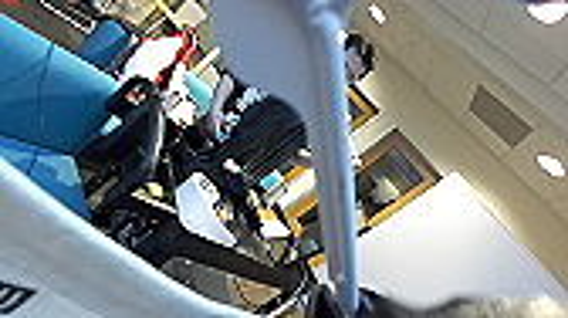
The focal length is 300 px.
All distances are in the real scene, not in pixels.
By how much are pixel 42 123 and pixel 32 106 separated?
0.065 metres

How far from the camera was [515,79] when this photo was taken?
221.9cm

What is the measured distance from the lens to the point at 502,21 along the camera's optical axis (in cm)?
209.8

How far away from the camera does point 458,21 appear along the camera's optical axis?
7.942 ft

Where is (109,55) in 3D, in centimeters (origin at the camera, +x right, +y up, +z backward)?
(-95.0, 62.3, -168.6)

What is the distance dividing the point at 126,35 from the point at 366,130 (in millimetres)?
3030

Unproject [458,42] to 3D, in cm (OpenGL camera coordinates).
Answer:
(141.3, 99.4, -239.8)

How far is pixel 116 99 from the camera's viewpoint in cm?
98.2

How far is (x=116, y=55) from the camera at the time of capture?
1.693 meters

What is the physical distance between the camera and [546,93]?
214.2 cm

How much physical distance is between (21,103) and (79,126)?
0.553 feet

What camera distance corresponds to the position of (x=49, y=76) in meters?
0.860

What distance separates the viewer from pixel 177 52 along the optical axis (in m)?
1.773

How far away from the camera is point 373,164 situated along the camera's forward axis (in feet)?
12.812

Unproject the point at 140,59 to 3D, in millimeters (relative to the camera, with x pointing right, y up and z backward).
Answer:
(-775, 601, -1678)
